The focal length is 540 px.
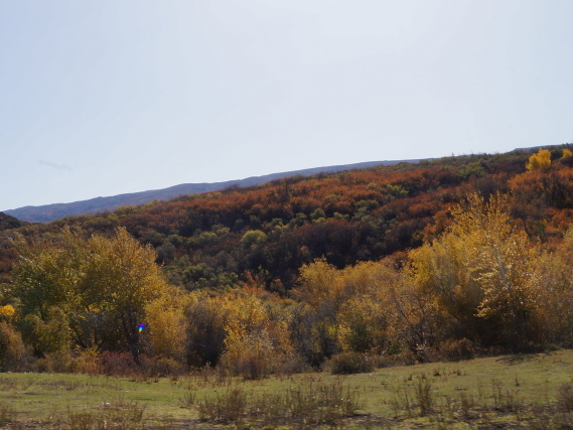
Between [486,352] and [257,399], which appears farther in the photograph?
[486,352]

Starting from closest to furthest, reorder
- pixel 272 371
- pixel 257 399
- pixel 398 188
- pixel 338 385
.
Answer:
pixel 257 399 → pixel 338 385 → pixel 272 371 → pixel 398 188

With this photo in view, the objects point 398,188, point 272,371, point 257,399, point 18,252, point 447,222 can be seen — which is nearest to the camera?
point 257,399

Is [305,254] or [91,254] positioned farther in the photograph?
[305,254]

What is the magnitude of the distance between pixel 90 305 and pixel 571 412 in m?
24.5

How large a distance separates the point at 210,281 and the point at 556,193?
3451 cm

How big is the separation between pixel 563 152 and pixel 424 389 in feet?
229

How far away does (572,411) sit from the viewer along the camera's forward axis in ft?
29.4

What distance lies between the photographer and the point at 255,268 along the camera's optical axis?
176 feet

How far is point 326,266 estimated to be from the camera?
4306cm

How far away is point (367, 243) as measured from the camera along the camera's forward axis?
54479mm

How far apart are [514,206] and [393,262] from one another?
58.9 ft

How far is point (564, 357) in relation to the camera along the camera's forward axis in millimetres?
19298

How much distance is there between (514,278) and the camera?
24.0 meters

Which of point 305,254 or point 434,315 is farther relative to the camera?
point 305,254

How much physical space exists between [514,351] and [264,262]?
108 ft

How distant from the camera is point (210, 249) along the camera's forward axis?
57247 mm

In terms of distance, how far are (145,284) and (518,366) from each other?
58.5 ft

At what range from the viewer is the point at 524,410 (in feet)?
31.5

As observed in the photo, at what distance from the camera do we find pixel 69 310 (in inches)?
1165

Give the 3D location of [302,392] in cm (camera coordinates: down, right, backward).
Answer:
(404, 31, -1281)

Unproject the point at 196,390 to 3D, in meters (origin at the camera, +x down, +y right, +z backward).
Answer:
(4.87, -2.54, -15.16)

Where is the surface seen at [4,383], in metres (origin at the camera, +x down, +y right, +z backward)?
(4.99, -8.33, -15.29)
